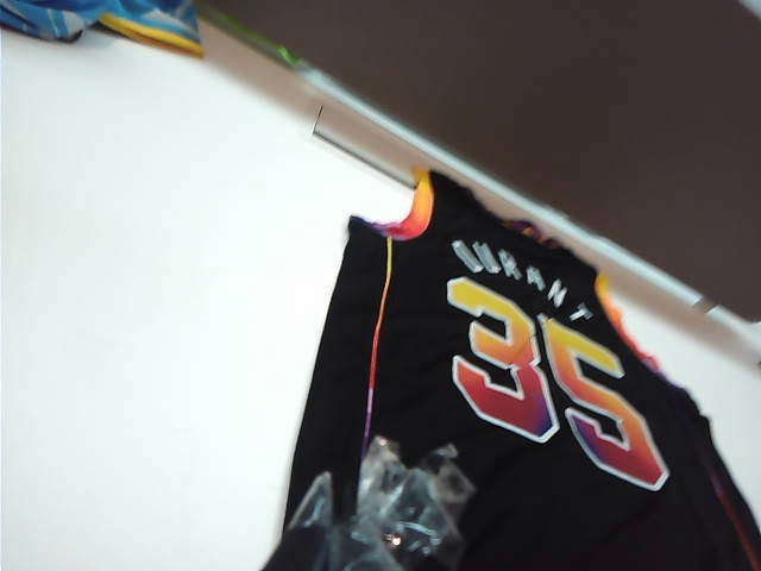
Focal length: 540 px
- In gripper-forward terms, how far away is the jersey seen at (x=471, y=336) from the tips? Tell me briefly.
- Approximately 325 millimetres.
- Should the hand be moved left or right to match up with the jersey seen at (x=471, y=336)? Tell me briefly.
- Right, that's it.
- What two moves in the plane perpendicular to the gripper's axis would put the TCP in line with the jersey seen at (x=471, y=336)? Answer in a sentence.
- Move the gripper 76 millimetres right and 185 millimetres down.
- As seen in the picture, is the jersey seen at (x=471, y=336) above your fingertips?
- Yes.
